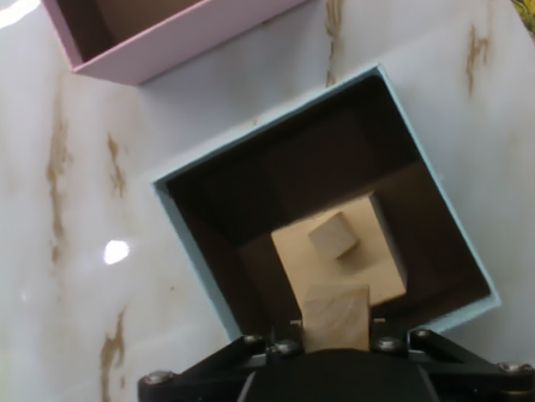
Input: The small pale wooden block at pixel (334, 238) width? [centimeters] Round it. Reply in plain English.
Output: It measures about 2 centimetres.
